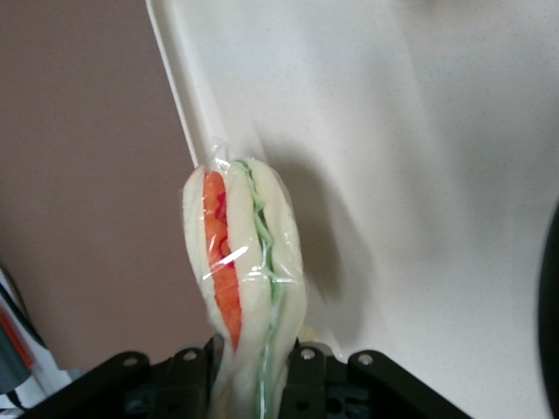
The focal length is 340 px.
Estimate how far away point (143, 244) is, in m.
0.259
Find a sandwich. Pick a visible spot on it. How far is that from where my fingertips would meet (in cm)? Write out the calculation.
Where the fingertips would meet: pixel (262, 325), depth ≈ 15.5 cm
Sandwich: pixel (245, 263), depth ≈ 12.0 cm
Ahead = object depth - fingertip depth = 12.0 - 15.5 = -3.5 cm
Right of the fingertips ≈ -0.4 cm
Down from the fingertips ≈ -3.4 cm
Total distance = sqrt(ahead^2 + right^2 + down^2) = sqrt((-3.5)^2 + (-0.4)^2 + (-3.4)^2) = 4.9 cm
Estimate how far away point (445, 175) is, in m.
0.160
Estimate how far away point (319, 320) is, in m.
0.212
